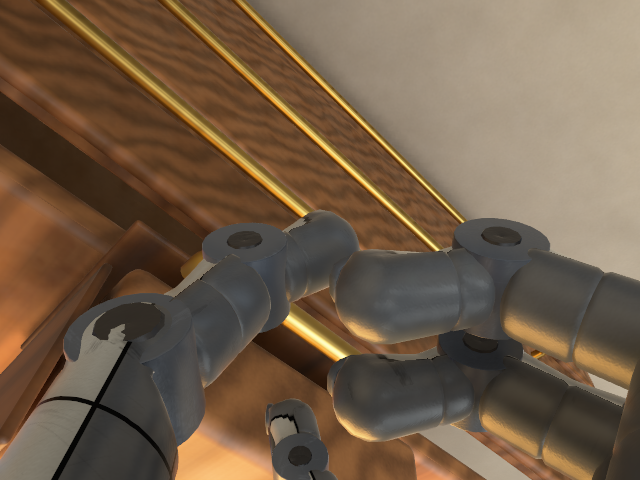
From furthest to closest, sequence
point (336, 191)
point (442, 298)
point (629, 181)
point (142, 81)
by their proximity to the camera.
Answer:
point (629, 181) > point (336, 191) > point (142, 81) > point (442, 298)

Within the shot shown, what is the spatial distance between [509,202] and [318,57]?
1.871 feet

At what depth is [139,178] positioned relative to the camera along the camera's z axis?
0.444 meters

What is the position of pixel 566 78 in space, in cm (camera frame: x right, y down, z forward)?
(51.0, -33.4, 105.7)

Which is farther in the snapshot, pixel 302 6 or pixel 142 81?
pixel 302 6

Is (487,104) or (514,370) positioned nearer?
(514,370)

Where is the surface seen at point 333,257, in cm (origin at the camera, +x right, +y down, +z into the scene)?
(0.3, 0.4, 11.6)

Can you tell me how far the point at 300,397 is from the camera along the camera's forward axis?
1.104 ft

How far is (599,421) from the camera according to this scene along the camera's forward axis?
0.083 m

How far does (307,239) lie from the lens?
114mm

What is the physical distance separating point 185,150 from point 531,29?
32.02 inches

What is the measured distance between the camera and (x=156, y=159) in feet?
1.497

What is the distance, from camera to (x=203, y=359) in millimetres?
88

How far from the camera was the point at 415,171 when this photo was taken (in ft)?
3.058

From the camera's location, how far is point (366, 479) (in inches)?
13.22

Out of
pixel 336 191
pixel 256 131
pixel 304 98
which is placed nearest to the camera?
pixel 256 131

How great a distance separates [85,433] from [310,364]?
0.365m

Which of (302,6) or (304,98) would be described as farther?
(302,6)

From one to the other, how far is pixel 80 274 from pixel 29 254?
3.8cm

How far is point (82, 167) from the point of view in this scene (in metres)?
1.221

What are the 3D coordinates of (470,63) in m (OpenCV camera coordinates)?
(0.308, -0.362, 1.047)

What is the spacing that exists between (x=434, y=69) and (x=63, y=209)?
87.4cm

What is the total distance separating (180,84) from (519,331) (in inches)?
22.00
